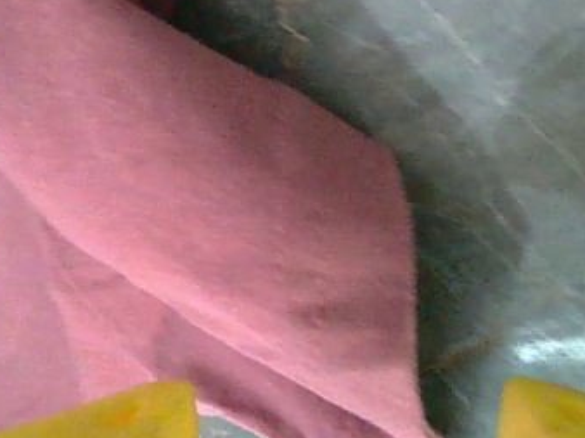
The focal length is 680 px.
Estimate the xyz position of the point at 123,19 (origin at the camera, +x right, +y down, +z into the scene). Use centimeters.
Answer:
(-2.9, -3.4, 11.5)

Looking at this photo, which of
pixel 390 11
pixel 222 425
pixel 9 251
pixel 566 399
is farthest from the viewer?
pixel 9 251

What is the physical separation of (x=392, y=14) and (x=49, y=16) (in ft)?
0.19

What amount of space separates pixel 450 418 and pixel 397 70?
2.79 inches

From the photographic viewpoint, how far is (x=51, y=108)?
0.12 metres

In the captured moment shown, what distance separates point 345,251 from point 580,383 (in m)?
0.04

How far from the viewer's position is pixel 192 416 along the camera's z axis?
0.10 meters

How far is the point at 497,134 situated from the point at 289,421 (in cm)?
8.5

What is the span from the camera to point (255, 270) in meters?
0.12

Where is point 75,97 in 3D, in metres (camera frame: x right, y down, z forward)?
(-0.037, -0.021, 0.117)

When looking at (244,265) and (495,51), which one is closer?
(495,51)

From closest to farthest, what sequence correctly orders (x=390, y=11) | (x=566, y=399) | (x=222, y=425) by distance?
(x=566, y=399), (x=390, y=11), (x=222, y=425)

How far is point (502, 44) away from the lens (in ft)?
0.31

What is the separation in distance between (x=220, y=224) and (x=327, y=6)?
0.04 m

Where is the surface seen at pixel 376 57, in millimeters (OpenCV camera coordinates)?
(14, -27, 110)

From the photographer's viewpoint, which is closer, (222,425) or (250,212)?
(250,212)

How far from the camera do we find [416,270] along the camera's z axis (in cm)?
12.5

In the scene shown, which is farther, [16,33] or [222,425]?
[222,425]

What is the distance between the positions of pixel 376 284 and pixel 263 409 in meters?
0.06

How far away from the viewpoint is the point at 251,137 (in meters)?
0.11

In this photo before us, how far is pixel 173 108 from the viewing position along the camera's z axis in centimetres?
11.3

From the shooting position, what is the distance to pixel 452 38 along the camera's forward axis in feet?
0.33

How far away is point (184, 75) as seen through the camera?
0.374 feet
